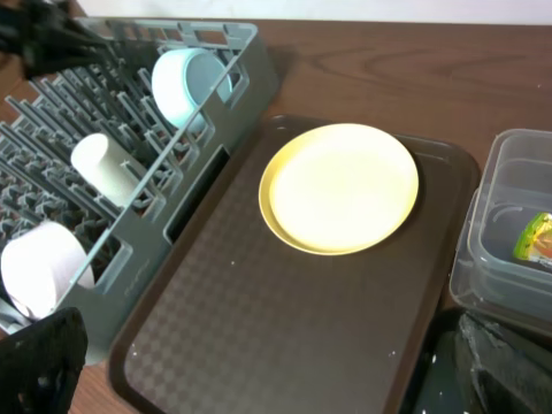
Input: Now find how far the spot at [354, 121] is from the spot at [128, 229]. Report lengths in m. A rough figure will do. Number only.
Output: 0.32
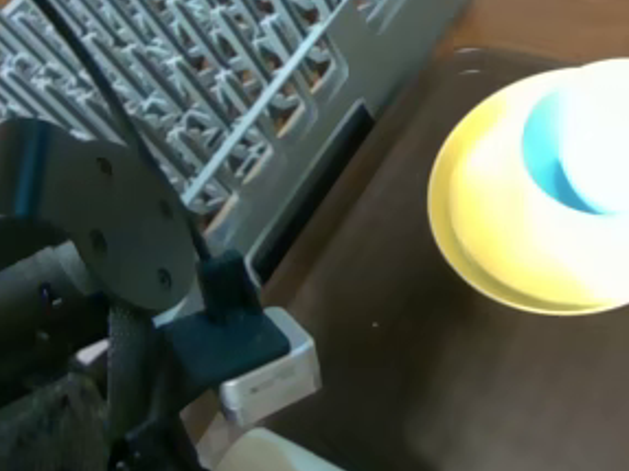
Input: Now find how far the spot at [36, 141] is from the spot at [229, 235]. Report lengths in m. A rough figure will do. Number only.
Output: 0.26
